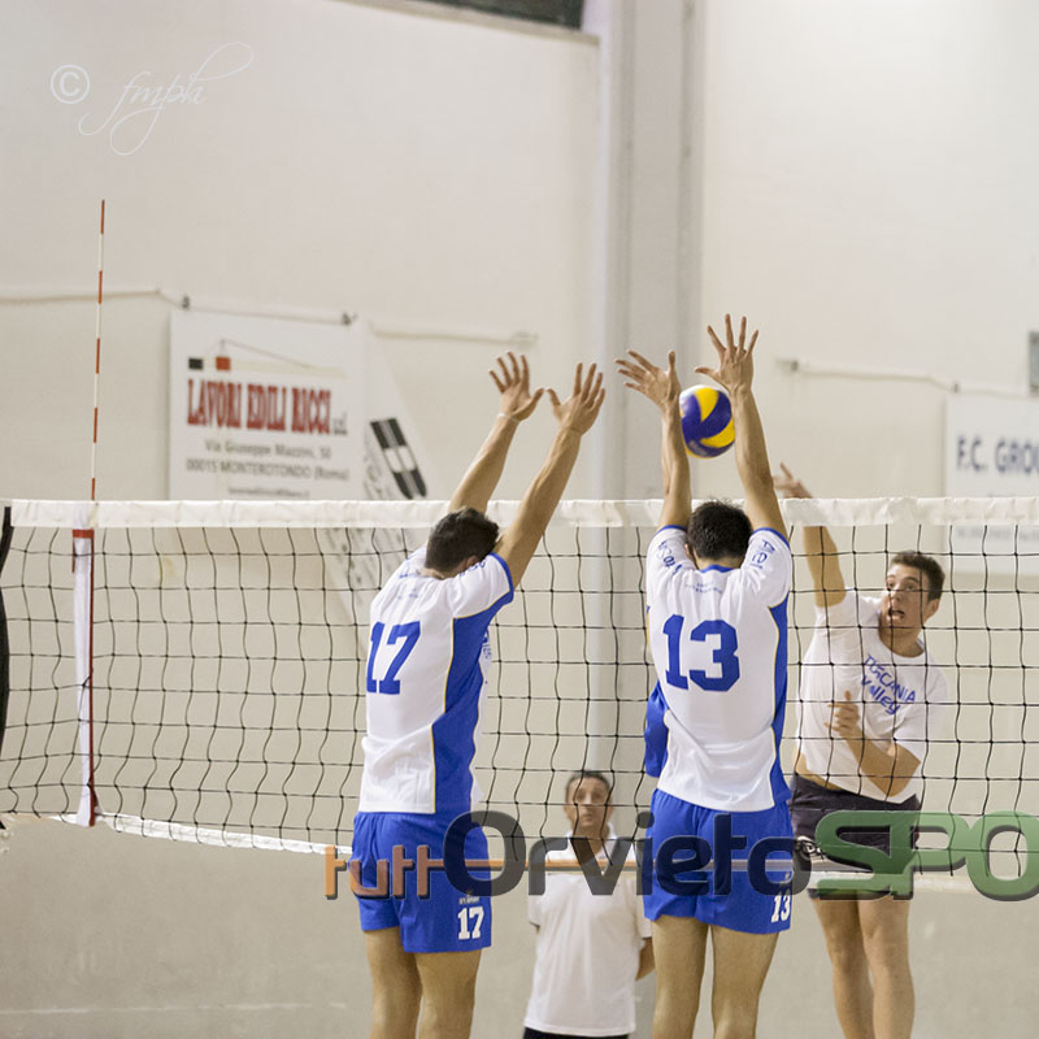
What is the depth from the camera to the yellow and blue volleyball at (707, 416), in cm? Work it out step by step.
Edge pixels: (707, 385), (707, 458)
Actual size across the line of sight ≈ 27.0 cm
Size in pixels = 458 - 385 = 73 px
Focal length ≈ 3210 px
Distance from the camera = focal length * actual size / size in pixels = 3210 * 27.0 / 73 = 1187.3 cm
